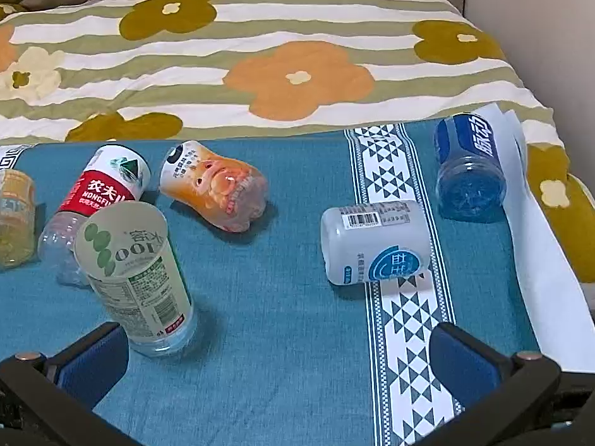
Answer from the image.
gripper aperture needed for the orange cup at (218, 194)?
A: 5.4 centimetres
B: 3.8 centimetres
A
So how long's the white cup at (376, 241)?
A: 14.5 centimetres
B: 26.1 centimetres
C: 8.1 centimetres
D: 4.5 centimetres
C
Does the white cup at (376, 241) have a width larger than 4 centimetres?
A: No
B: Yes
B
depth from camera for the yellow cup at (6, 219)
A: 52.8 centimetres
B: 36.9 centimetres
B
What is the distance between the camera and the blue cup at (470, 172)?
A: 82.2 centimetres
B: 37.7 centimetres
B
Estimate depth: the green-labelled cup at (136, 270).
A: 172.3 centimetres
B: 26.8 centimetres
C: 49.9 centimetres
D: 92.7 centimetres
B
Estimate the distance between the camera and the orange cup at (218, 194).
A: 8.2 centimetres
B: 17.6 centimetres
C: 37.7 centimetres
C
